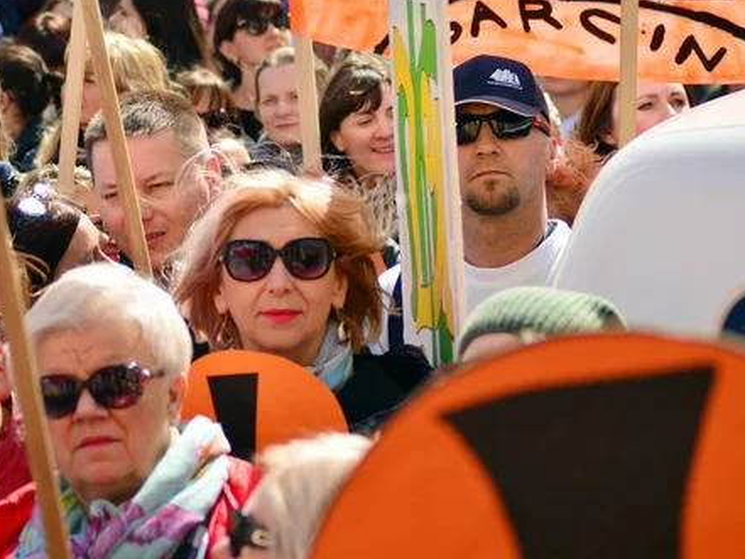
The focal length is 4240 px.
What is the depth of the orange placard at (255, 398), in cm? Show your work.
Opposite edges: (181, 415), (344, 415)
Physical size ≈ 30.5 cm
Size in pixels = 344 - 181 = 163 px
Distance = focal length * physical size / size in pixels = 4240 * 30.5 / 163 = 793.4 cm
